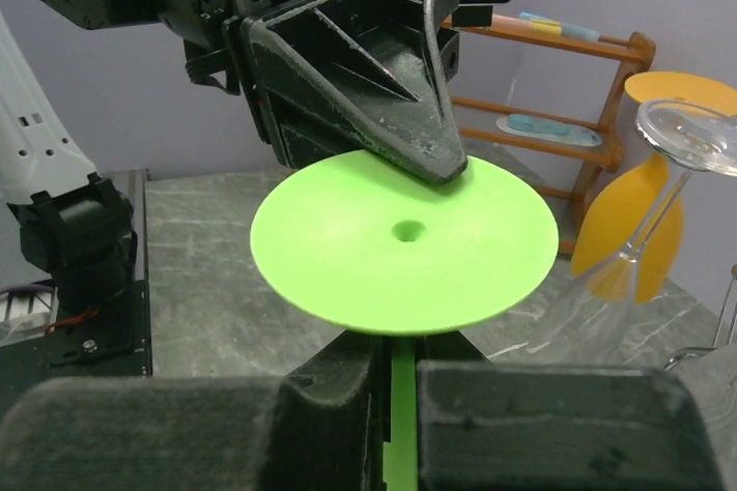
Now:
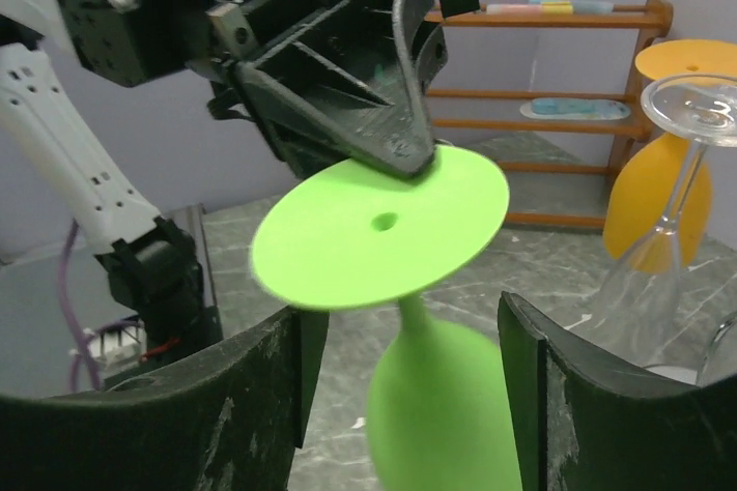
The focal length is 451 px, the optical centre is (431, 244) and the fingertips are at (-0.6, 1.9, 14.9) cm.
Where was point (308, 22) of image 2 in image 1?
out of view
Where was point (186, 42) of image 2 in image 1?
out of view
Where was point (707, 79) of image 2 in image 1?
[695, 109]
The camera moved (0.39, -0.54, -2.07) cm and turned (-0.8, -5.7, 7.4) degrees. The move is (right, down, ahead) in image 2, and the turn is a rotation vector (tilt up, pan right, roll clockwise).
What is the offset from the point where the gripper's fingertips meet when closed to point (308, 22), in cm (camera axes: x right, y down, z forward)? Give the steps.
Same point in image 1: out of view, so can't triangulate
Estimated depth ≈ 17.6 cm
Right of the camera = (x - centre x) · depth / focal length = (308 - 431) · 17.6 / 451 = -4.8 cm
Down from the camera = (y - centre y) · depth / focal length = (22 - 244) · 17.6 / 451 = -8.7 cm
From the fingertips = (right, down, depth) - fingertips = (-4.8, -8.7, 17.6) - (-0.6, 1.9, 14.9) = (-4.2, -10.6, 2.7) cm
Between the fingers? no
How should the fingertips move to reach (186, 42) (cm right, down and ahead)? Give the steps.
Same point in image 1: out of view, so can't triangulate
Estimated depth ≈ 24.6 cm
Right of the camera ≈ -13.5 cm
Down from the camera ≈ -11.1 cm
From the fingertips = (right, down, depth) - fingertips = (-13.5, -11.1, 24.6) - (-0.6, 1.9, 14.9) = (-12.9, -13.0, 9.7) cm
Between the fingers? no
